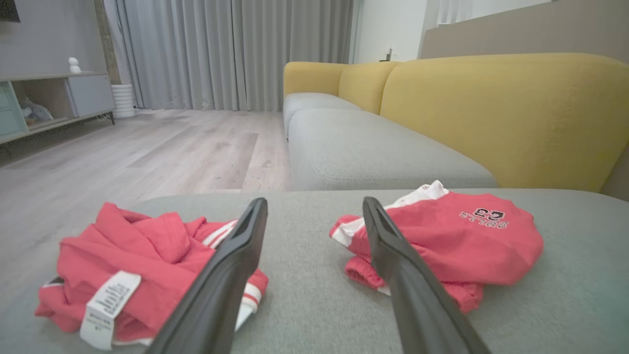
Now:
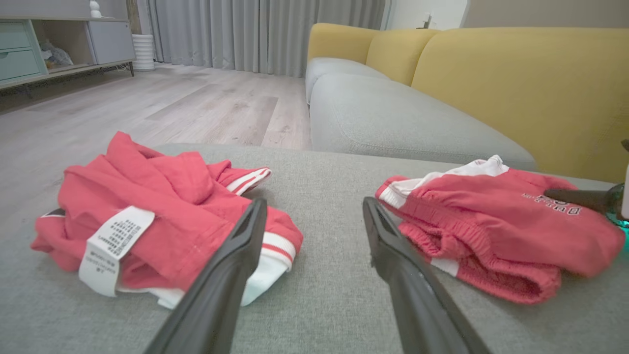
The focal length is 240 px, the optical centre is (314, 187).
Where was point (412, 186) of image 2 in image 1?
[355, 227]
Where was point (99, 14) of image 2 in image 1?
[78, 69]
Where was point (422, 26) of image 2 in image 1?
[385, 59]
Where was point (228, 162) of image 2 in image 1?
[203, 218]
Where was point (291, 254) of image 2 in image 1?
[256, 298]
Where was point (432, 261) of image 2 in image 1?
[378, 289]
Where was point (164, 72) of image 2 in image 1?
[145, 117]
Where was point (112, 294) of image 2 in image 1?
[108, 347]
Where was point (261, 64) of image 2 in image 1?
[240, 102]
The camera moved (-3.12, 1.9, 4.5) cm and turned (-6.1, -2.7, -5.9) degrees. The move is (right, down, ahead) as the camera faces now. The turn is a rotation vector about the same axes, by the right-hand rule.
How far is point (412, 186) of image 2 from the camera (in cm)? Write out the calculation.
Same point in image 1: (355, 227)
Lens distortion: small
Corrected for the turn = (355, 227) rotated by (6.1, 2.7, 5.9) degrees = (363, 206)
Shift in x = 363 - 412 = -49 px
Pixels from centre = 363 - 314 = 49 px
Depth = (focal length × move right - pixels from centre × move ahead) / shift = (240 × (-3.12) - 49 × 4.5) / (-49) = (-748.8 - 220.5) / (-49) = -969.3 / (-49) = 19.8 cm
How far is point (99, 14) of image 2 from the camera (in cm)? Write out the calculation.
Same point in image 1: (78, 69)
Lens distortion: too large to triangulate
Depth by eye ≈ 196.0 cm
